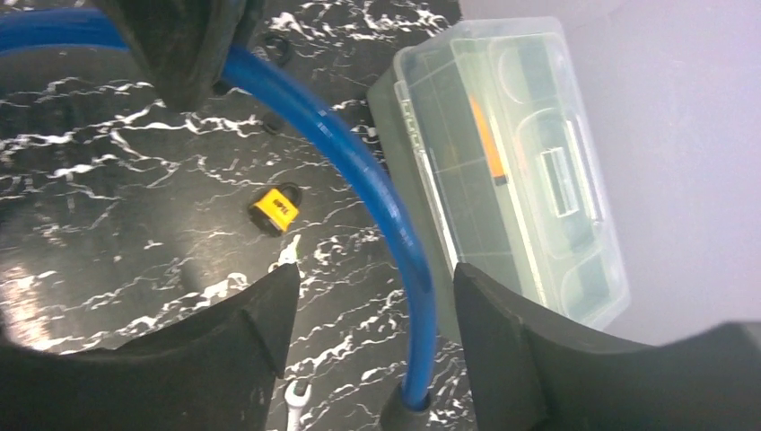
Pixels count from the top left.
Q1. am i left of the tube at pixel (x=59, y=27)
Return a boolean.
A1. False

Q2. Given the gripper's current pointing direction, how far ahead of the fingertips is the tube at pixel (x=59, y=27)? In cm, please. Roughly is fine. Spell it out.
A2. Four centimetres

